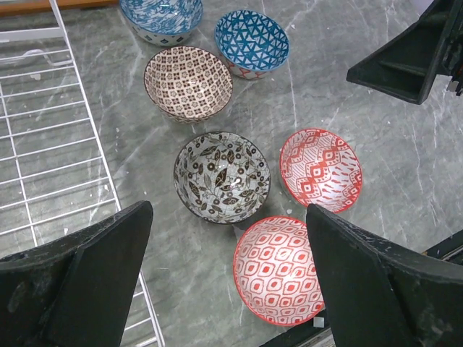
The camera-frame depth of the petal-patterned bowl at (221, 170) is 388 mm.
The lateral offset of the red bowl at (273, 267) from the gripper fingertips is 53 mm to the right.
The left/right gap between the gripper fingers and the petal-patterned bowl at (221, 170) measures 17 mm to the left.
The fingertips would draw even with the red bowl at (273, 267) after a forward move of 61 mm.
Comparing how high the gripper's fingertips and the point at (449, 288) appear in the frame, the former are higher.
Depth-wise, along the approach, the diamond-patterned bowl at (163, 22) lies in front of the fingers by 396 mm.
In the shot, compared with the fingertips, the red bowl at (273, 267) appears lower.
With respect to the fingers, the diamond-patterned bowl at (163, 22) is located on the left.
